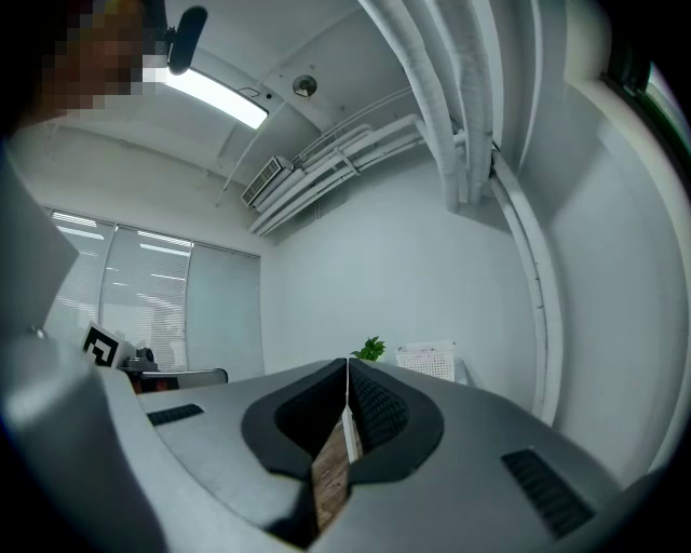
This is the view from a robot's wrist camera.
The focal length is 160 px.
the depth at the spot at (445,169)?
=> About 0.81 m from the camera.
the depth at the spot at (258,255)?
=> About 2.61 m from the camera.
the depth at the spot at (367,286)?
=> About 1.67 m from the camera.
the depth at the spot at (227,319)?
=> About 1.99 m from the camera.
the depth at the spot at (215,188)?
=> About 2.09 m from the camera.
